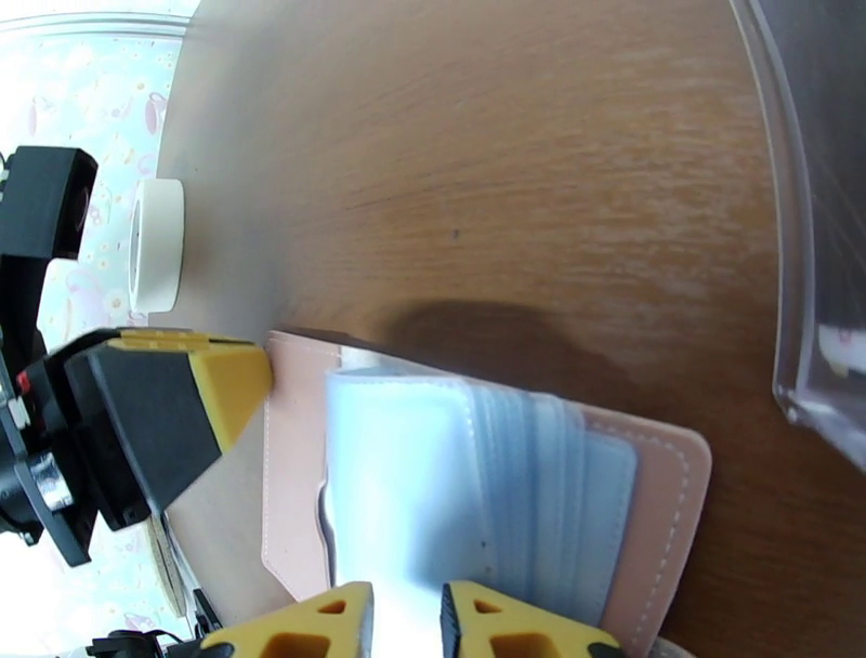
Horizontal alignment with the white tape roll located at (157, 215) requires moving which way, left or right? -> It's left for the white tape roll located at (157, 215).
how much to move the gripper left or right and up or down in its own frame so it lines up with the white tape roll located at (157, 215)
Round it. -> Aligning the claw with the white tape roll located at (157, 215) in the gripper frame takes 21 centimetres to the left and 5 centimetres up.
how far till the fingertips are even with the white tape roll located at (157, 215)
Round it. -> 25 centimetres in the pointing direction.
